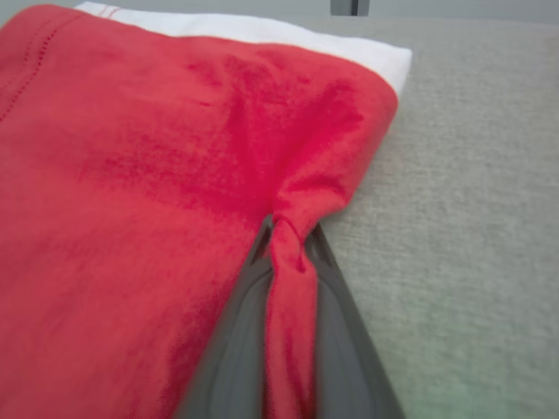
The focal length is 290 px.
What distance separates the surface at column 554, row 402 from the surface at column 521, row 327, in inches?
0.7in

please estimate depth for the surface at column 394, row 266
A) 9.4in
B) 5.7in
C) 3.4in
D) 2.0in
C

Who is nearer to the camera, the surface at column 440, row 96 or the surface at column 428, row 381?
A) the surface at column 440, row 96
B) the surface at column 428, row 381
B

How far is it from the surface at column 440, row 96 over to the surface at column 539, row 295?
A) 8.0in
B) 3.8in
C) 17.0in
B

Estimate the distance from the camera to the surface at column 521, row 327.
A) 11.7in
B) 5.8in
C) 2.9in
C

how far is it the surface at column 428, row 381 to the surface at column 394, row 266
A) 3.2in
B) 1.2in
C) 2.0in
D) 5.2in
B

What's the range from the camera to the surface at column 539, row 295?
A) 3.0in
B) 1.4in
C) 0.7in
A

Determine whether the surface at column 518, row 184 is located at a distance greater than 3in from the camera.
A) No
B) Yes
B

